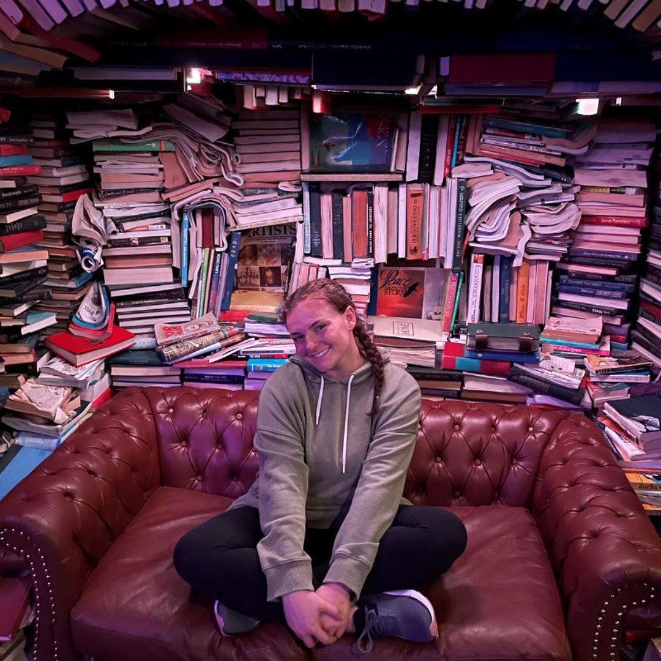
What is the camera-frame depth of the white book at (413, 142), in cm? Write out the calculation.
Opposite edges: (416, 111), (411, 182)
Physical size across the view ≈ 30.3 cm
Size in the image = √((416 - 411)² + (182 - 111)²) = 71 px
Focal length ≈ 610 px
Distance from the camera = focal length × physical size / size in the image = 610 × 30.3 / 71 = 260.3 cm
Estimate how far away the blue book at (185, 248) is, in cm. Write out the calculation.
Opposite edges: (185, 210), (184, 287)
Physical size across the view ≈ 34.0 cm
Size in the image = √((185 - 184)² + (287 - 210)²) = 77 px
Distance from the camera = focal length × physical size / size in the image = 610 × 34.0 / 77 = 269.4 cm
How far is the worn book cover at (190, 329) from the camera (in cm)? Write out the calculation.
Opposite edges: (154, 336), (218, 322)
Physical size across the view ≈ 28.9 cm
Size in the image = √((218 - 154)² + (336 - 322)²) = 66 px
Distance from the camera = focal length × physical size / size in the image = 610 × 28.9 / 66 = 267.1 cm
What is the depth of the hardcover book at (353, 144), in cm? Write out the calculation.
Opposite edges: (310, 142), (395, 142)
Physical size across the view ≈ 36.7 cm
Size in the image = 395 - 310 = 85 px
Distance from the camera = focal length × physical size / size in the image = 610 × 36.7 / 85 = 263.4 cm
